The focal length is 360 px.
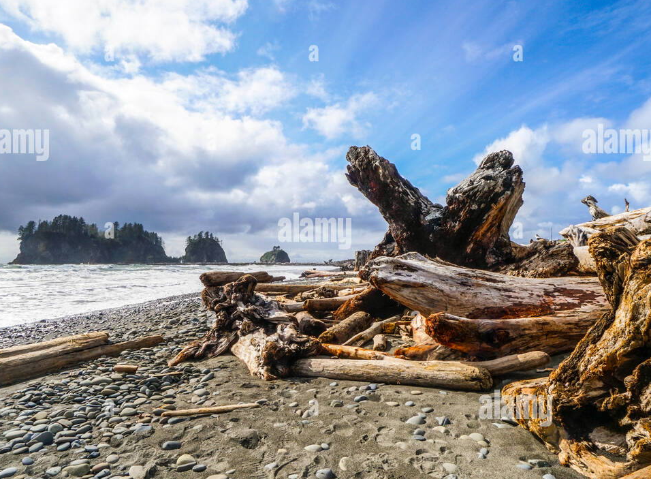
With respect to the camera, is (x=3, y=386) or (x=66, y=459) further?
(x=3, y=386)

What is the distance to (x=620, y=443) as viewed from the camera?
2.79 meters

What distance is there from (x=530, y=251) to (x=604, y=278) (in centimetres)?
556

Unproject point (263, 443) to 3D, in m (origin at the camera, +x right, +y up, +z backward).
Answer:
(-0.63, -2.08, -3.45)

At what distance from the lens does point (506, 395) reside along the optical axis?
12.8 feet

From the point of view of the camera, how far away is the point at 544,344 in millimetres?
5220

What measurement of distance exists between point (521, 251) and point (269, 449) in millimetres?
8272

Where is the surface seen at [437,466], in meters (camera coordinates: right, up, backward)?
(0.97, -1.98, -2.99)

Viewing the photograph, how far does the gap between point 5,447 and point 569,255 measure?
9.50m

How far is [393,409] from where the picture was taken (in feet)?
13.7

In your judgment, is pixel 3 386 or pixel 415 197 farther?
pixel 415 197

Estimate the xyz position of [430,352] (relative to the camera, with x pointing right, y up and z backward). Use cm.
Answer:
(160, -175, -540)

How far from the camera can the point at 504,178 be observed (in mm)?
8697

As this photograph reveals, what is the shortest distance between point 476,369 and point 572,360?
5.09 feet

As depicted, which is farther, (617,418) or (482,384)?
(482,384)

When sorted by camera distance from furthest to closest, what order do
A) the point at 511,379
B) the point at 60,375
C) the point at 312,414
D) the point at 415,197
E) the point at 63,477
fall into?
the point at 415,197 → the point at 60,375 → the point at 511,379 → the point at 312,414 → the point at 63,477

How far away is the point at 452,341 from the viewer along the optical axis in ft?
16.4

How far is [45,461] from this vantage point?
3162 millimetres

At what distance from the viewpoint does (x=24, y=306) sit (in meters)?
16.1

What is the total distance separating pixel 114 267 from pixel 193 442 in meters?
59.8

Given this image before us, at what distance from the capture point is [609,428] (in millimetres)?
2954

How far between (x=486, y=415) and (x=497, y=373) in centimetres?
106

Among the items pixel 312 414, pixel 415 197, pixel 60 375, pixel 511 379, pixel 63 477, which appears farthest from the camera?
pixel 415 197
